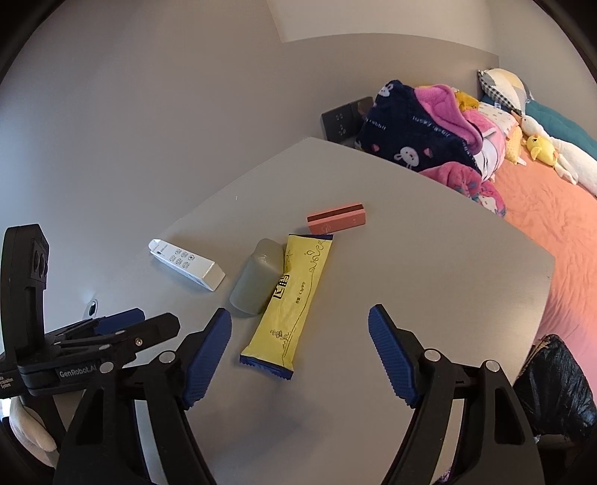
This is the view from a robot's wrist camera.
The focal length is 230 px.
- To reach the wall socket, which is stationary, would the white carton at pixel [186, 264] move closer to the camera or farther from the camera?
- farther
- So to get the wall socket to the yellow wrapper, are we moving it closer to the camera or farther from the camera?
- closer
- Toward the white carton at pixel [186, 264]: must the wall socket shift left or right in the frame?
- left
- Vertically in the frame, which direction is the small pink box at pixel [336, 222] from the wall socket: down or up?
- down
- Is the small pink box at pixel [336, 222] less broad than 2in?
- yes
- Is the small pink box at pixel [336, 222] a place that the wall socket reaches by moving closer to the camera or farther from the camera?
- closer
